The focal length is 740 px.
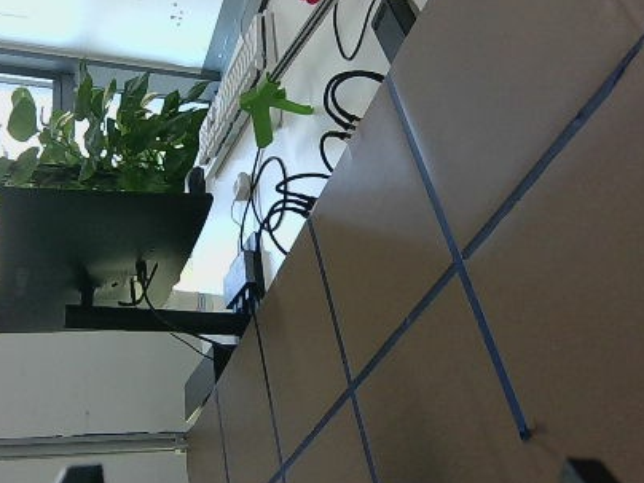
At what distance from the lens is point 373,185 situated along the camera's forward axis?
0.79m

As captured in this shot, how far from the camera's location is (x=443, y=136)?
26.37 inches

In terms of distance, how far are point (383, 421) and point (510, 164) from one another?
0.30m

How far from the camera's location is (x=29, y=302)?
1269mm

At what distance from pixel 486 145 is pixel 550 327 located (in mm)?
160

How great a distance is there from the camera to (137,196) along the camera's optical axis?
1096mm

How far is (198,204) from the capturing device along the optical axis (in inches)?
45.07

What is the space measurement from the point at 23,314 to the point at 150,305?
22.7 centimetres

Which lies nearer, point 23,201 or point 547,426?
point 547,426

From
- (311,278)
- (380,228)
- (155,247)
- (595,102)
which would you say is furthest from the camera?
(155,247)

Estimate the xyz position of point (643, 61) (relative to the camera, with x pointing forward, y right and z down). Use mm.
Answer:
(469, 201, -113)

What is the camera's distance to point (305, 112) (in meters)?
1.14

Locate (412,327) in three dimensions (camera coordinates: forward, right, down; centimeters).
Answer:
(70.9, 8.5, 8.1)

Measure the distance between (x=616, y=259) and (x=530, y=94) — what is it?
150 millimetres

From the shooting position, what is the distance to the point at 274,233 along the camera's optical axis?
1160 mm

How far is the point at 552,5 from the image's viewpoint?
545 mm

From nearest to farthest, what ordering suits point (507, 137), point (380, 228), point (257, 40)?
point (507, 137) → point (380, 228) → point (257, 40)

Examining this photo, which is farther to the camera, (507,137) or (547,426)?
(507,137)

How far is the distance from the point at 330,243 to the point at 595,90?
428 mm

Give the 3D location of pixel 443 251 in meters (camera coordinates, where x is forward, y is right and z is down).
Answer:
(0.664, 0.108, 0.008)

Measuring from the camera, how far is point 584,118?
0.52 m

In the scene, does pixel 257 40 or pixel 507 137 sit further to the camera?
pixel 257 40

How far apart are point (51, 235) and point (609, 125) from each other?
879 millimetres
